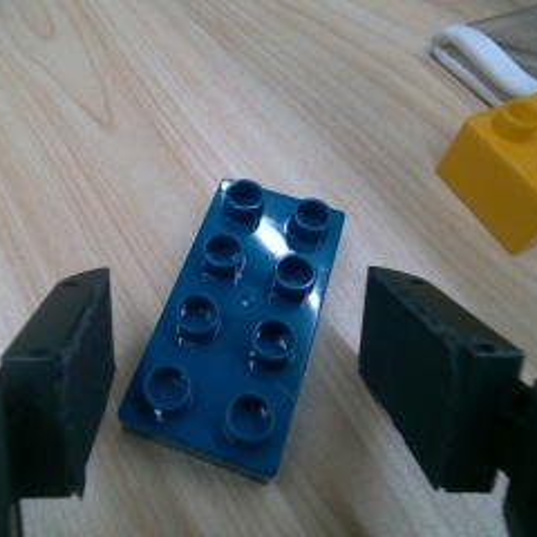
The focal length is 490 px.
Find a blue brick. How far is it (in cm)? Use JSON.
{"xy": [211, 399], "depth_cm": 9.3}
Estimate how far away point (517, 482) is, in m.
0.062
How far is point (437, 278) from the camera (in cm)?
11.9
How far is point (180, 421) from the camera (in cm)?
9.2
